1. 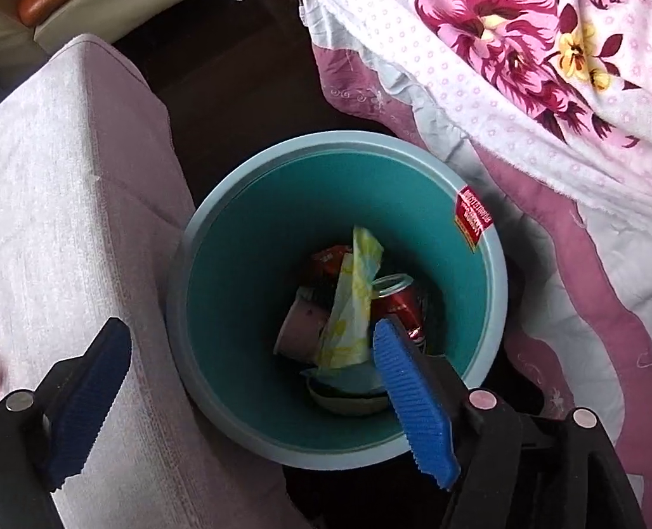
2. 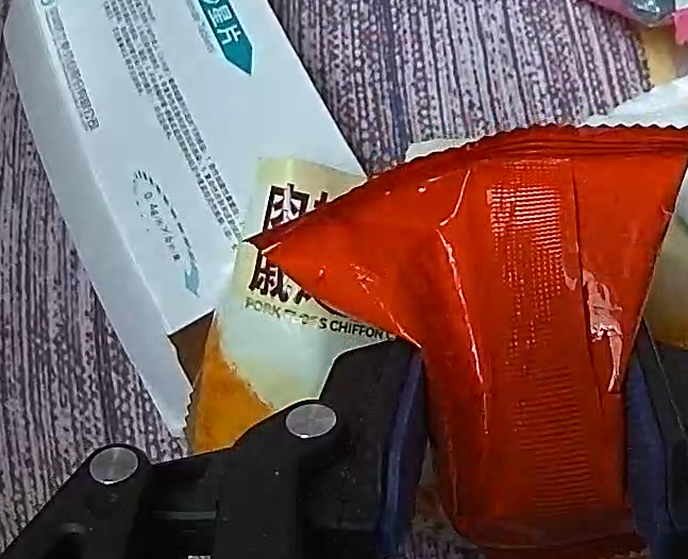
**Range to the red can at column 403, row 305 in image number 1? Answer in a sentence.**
The camera is separated from the red can at column 403, row 305 in image number 1 by 36.7 cm.

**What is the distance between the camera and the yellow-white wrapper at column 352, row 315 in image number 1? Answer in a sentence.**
The yellow-white wrapper at column 352, row 315 in image number 1 is at a depth of 36.9 cm.

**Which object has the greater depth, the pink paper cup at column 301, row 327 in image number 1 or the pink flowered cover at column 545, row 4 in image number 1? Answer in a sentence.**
Of the pink paper cup at column 301, row 327 in image number 1 and the pink flowered cover at column 545, row 4 in image number 1, the camera is farther from the pink paper cup.

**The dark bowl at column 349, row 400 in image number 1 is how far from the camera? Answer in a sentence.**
The distance between the lens and the dark bowl at column 349, row 400 in image number 1 is 34.4 cm.

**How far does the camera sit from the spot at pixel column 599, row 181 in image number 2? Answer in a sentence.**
The z-distance from the camera to the spot at pixel column 599, row 181 in image number 2 is 9.8 cm.

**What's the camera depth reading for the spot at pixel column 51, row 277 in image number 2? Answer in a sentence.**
The z-distance from the camera to the spot at pixel column 51, row 277 in image number 2 is 16.8 cm.

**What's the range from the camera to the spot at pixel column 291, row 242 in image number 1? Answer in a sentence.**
Along the camera's viewing axis, the spot at pixel column 291, row 242 in image number 1 is 37.8 cm out.

